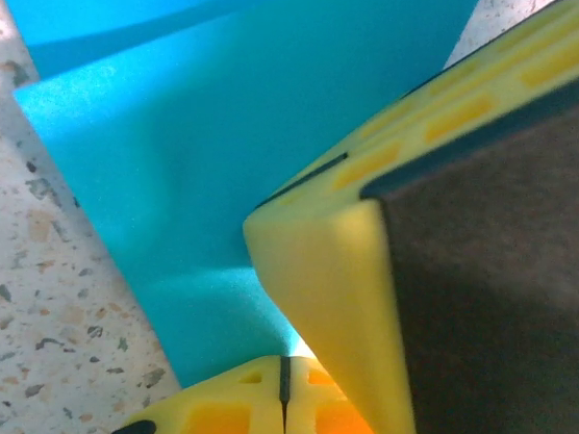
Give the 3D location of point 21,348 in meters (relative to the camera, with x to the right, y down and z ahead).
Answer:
(-0.046, 0.023, 0.067)

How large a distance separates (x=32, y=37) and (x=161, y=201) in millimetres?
31

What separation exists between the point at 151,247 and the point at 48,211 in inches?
0.70

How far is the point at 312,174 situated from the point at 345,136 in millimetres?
21

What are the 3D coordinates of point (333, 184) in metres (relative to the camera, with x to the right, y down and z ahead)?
(0.006, -0.004, 0.051)

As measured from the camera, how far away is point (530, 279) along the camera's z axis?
34mm

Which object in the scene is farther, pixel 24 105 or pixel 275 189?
pixel 275 189

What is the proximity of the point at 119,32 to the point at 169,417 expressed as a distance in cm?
6.3

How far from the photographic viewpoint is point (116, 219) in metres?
0.07

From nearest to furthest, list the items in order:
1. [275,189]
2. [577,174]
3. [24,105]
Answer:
[577,174]
[24,105]
[275,189]

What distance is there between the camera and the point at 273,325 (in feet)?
0.29

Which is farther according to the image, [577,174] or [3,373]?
[3,373]

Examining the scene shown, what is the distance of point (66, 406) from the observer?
7.2cm

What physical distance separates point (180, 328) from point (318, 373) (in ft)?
0.10

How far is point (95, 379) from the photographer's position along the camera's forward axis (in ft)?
0.24

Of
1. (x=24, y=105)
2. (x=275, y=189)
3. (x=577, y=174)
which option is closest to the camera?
(x=577, y=174)

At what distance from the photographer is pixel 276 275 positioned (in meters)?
0.07

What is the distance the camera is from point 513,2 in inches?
4.40

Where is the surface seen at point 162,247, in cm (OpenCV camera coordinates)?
(-2.3, 0.6, 7.4)

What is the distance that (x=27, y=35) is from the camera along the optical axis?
61 millimetres

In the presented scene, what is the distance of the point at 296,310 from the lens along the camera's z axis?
6.2 cm

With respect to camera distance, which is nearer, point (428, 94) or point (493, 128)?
point (493, 128)
